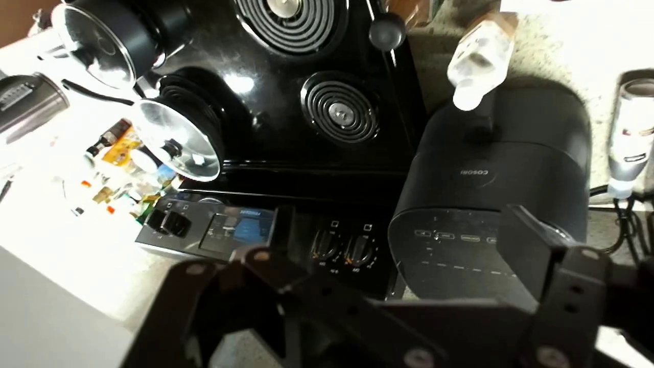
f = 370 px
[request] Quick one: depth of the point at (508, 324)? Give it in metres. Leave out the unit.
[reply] 0.090
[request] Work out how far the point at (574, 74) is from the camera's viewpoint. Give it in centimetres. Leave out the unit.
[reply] 58.1
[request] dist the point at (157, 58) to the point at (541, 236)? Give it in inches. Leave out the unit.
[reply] 35.5
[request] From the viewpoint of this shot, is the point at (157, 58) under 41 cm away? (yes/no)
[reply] No.
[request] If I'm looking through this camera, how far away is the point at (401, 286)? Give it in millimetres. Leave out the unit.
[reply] 674
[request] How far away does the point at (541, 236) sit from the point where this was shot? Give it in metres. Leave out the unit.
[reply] 0.130
